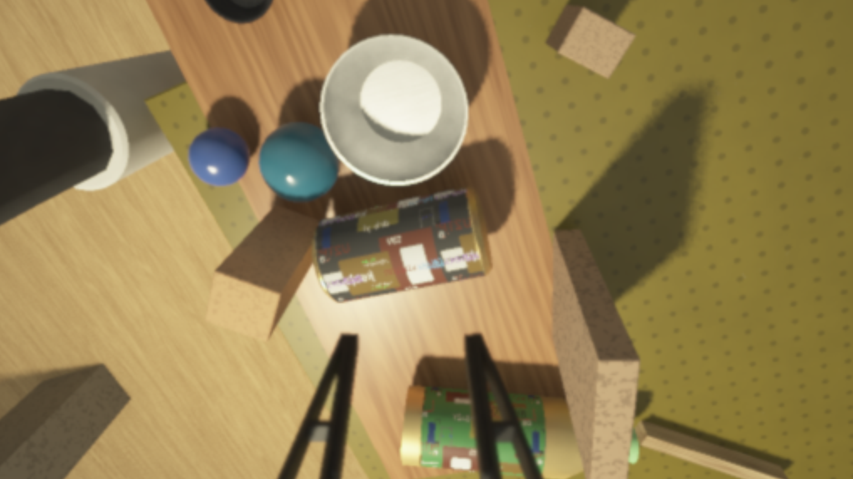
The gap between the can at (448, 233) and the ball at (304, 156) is 18mm.
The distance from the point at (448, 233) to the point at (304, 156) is 109mm.
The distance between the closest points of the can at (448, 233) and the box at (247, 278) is 4mm.
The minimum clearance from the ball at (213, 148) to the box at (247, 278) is 33mm.
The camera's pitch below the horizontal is 63 deg.
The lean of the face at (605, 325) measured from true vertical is 0 deg.
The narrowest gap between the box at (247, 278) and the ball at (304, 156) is 26mm.
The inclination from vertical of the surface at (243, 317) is 90 deg.
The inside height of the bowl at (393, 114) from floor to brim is 37mm.
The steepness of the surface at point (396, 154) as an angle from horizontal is 52 deg.
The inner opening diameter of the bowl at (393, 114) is 93mm.
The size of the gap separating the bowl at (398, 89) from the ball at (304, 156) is 7mm.
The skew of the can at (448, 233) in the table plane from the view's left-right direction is 15 deg.
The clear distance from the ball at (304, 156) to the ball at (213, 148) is 13mm.
